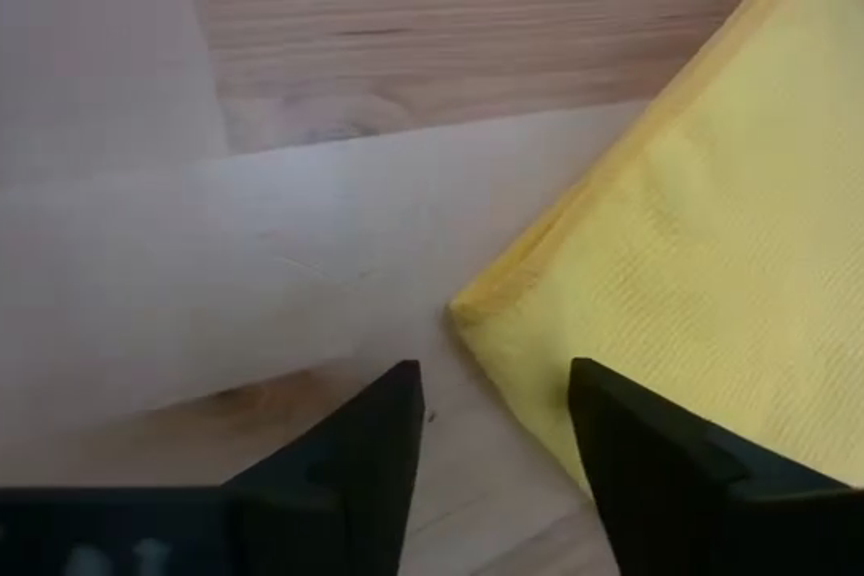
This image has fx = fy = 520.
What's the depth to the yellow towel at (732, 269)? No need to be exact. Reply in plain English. 127 millimeters.
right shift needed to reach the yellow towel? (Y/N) Y
